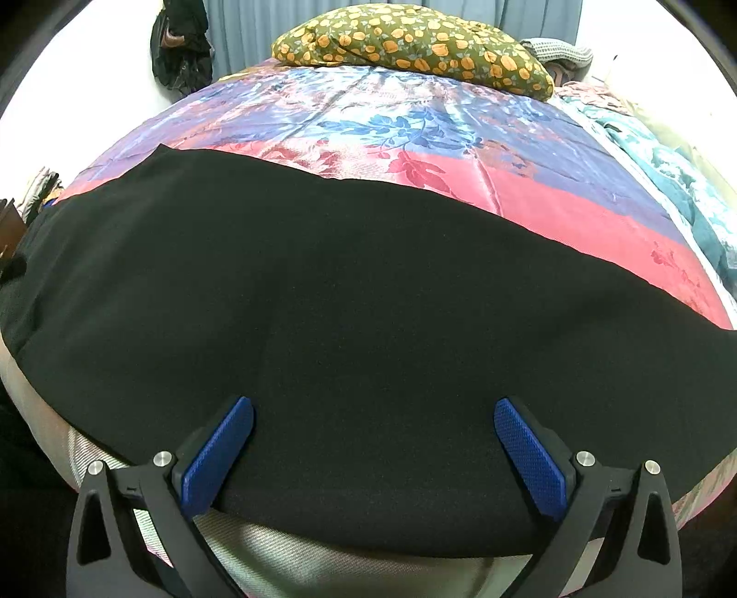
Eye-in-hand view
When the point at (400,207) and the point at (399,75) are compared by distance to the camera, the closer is the point at (400,207).
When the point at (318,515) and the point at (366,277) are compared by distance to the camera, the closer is the point at (318,515).
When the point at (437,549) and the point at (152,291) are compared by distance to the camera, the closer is the point at (437,549).
